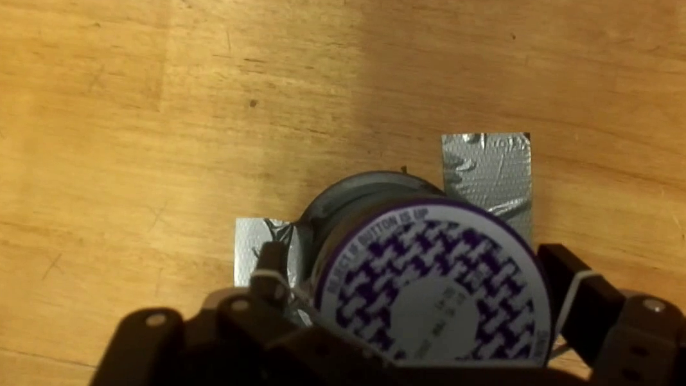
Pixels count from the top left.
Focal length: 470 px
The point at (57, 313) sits 27 cm from the camera.
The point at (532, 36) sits 27 cm from the camera.
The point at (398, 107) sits 27 cm from the camera.
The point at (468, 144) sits 27 cm from the camera.
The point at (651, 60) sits 27 cm from the camera.
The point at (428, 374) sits 9 cm from the camera.
